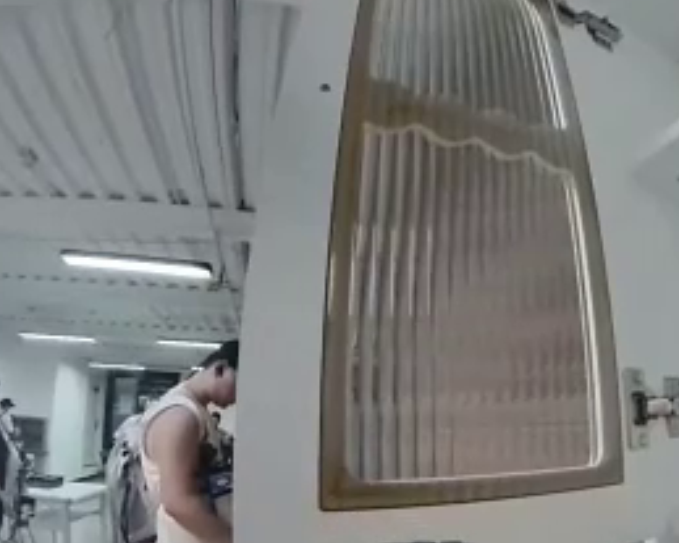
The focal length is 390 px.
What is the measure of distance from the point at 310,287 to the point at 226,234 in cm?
318.8

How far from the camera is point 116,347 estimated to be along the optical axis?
418.8 cm

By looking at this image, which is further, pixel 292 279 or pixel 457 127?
pixel 457 127

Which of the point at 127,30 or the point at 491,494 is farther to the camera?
the point at 127,30

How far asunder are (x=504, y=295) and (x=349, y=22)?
26.9cm

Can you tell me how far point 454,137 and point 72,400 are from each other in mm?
4852

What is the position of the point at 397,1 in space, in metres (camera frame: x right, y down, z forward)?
(0.044, -0.263, 0.359)

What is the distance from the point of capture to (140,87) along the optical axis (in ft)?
6.677

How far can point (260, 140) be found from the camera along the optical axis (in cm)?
243.2

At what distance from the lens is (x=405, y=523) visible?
19.0 cm

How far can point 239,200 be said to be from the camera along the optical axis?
307.5 cm

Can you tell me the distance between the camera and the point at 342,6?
34.2 centimetres

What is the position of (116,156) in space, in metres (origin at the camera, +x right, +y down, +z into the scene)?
(-1.449, -0.767, 2.547)

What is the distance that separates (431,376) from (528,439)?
7.7cm

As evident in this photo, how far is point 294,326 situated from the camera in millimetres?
229

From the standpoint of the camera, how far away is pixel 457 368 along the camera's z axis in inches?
9.07

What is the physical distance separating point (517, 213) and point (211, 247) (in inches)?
136.53

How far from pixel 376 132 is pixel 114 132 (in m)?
2.581

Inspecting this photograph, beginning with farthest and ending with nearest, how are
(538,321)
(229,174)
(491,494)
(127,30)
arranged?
(229,174), (127,30), (538,321), (491,494)

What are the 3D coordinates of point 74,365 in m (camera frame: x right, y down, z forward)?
(-2.908, 0.898, 4.037)

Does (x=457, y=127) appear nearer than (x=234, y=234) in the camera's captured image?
Yes

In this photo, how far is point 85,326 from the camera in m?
3.990

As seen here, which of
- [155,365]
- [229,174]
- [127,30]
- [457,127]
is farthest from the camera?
[155,365]
